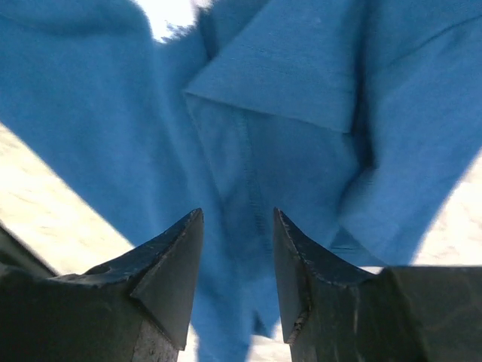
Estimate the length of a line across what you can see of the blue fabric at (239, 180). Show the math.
Physical size ≈ 24.2 cm
Edges: (65, 180), (456, 180)
Size in the image = 456 - 65 = 391 px
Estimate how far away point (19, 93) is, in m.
0.16
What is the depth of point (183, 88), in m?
0.14
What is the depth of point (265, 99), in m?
0.14
